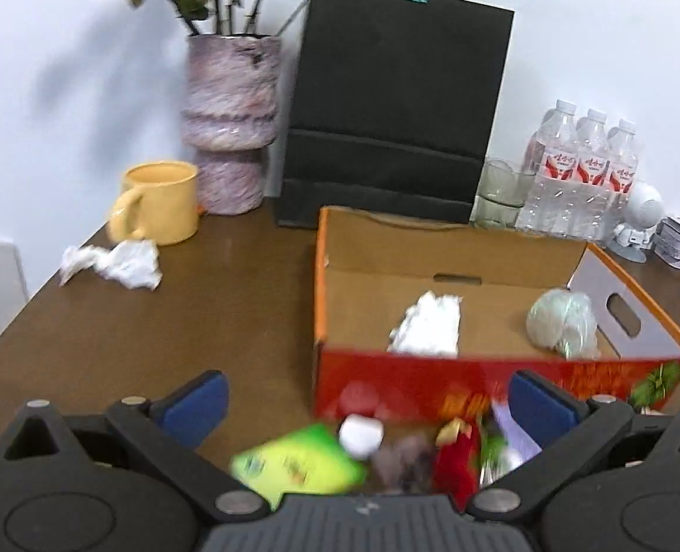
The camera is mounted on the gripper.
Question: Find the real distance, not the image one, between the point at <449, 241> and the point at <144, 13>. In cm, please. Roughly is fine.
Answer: Close to 57 cm.

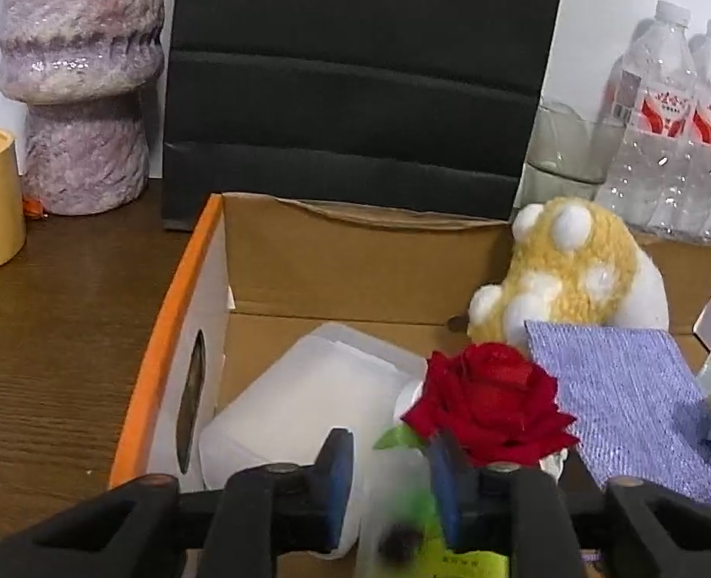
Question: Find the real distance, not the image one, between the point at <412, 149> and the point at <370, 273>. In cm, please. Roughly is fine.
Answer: Close to 12 cm.

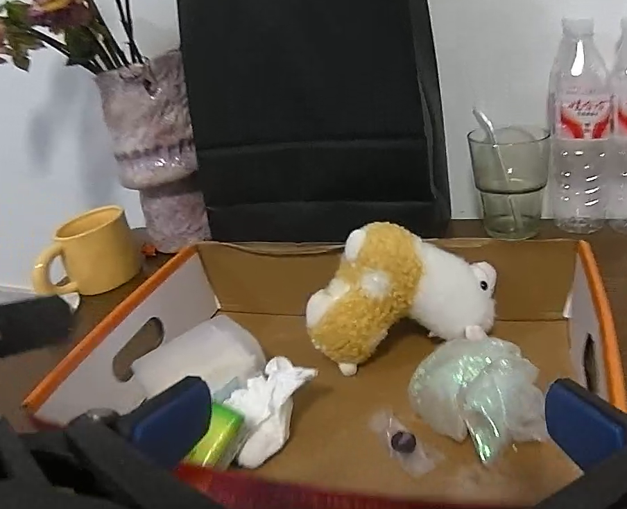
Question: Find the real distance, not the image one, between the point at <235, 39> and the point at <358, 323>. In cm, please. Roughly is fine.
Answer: Close to 32 cm.

